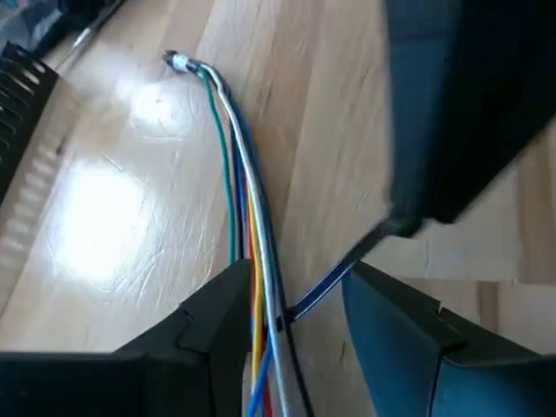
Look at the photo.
Question: What depth does the camera see the point at (80, 268) at?
Answer: ~0.196 metres.

Question: Estimate the camera's range to the point at (364, 173).
Answer: ~0.144 metres.

Question: Please report the distance between the lens and the point at (87, 168).
Answer: ~0.240 metres.

Question: Which object has the greater depth, the point at (45, 277) or the point at (291, 111)?
Answer: The point at (45, 277).

Question: Given the point at (143, 235) and the point at (50, 159), return the one closer to the camera.
Answer: The point at (143, 235).

Question: For the log: distance between the point at (364, 173) and the point at (291, 111)?
Answer: ~0.053 metres.

